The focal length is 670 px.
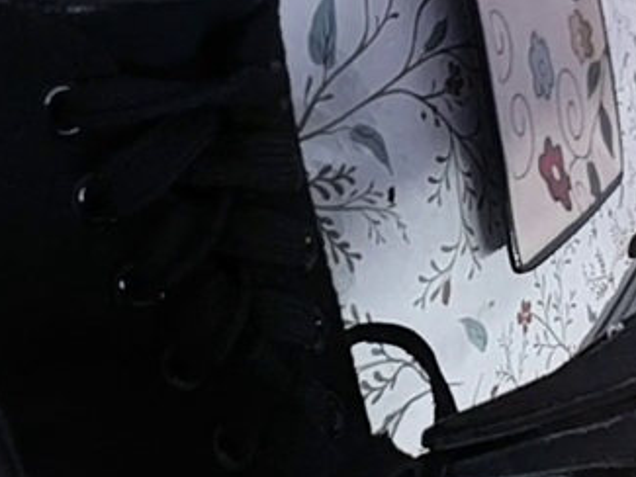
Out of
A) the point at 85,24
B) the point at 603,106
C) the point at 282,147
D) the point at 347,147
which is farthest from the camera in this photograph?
the point at 603,106

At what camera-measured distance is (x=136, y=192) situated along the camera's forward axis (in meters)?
0.108

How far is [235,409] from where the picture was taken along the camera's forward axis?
0.369 feet

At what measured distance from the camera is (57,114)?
3.97 inches

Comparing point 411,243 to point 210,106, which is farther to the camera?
point 411,243

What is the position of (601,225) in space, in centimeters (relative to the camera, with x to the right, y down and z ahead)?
(20.0, -0.7, 44.2)

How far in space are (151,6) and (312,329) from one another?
65mm

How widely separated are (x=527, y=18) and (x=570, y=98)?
7.0 centimetres

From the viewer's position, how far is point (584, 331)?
41.3 cm

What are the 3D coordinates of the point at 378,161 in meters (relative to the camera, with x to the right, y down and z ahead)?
(0.021, -0.027, 0.233)

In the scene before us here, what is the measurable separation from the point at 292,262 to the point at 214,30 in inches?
1.79

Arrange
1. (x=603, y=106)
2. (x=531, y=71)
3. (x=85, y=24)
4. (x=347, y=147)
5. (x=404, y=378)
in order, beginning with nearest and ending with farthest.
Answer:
(x=85, y=24), (x=347, y=147), (x=404, y=378), (x=531, y=71), (x=603, y=106)

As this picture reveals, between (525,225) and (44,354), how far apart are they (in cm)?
23.6

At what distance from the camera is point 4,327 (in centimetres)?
10.2

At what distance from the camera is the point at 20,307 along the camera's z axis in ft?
0.336

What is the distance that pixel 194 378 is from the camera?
0.113 metres

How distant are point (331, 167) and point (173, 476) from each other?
0.408ft

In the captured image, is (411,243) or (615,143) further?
(615,143)

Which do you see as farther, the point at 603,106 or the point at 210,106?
the point at 603,106

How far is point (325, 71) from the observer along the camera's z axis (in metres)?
0.212

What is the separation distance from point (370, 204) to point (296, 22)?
0.068 metres

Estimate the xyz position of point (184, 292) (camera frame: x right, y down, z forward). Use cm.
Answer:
(-2.3, 0.9, 11.2)

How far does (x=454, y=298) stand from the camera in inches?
10.83
